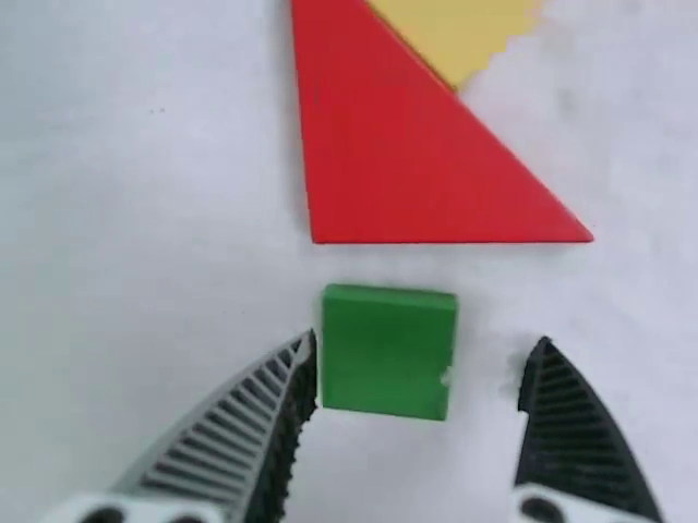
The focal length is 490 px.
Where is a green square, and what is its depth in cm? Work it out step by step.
Location: (387, 351)
Opposite edges: (320, 346), (453, 357)
Span in pixels = sqrt((453 - 320)^2 + (357 - 346)^2) = 133 px
Actual span: about 3.5 cm
Distance = focal length * actual span / span in pixels = 490 * 3.5 / 133 = 12.9 cm
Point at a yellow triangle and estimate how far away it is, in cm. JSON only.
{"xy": [458, 33], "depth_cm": 10.1}
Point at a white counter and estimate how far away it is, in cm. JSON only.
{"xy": [132, 218], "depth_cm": 13.4}
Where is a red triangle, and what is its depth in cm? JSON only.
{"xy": [404, 153], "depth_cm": 11.2}
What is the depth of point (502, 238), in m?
0.116
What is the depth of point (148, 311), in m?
0.143
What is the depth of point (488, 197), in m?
0.113
